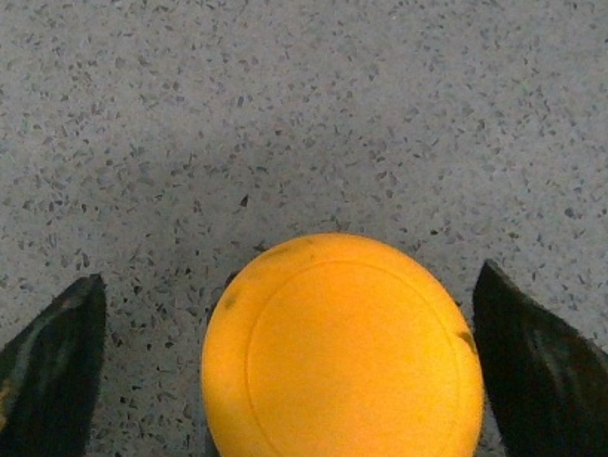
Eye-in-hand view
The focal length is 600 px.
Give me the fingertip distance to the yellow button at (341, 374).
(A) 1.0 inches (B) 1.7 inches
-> A
